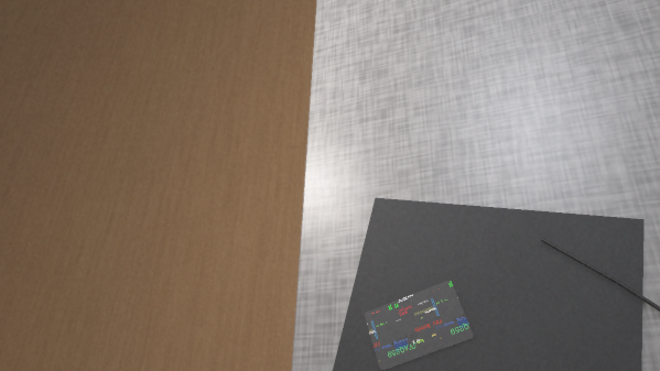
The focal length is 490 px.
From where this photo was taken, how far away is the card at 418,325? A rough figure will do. about 0.4 m
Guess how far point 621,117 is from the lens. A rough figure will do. about 0.4 m
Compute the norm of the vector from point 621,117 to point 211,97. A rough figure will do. about 1.8 m
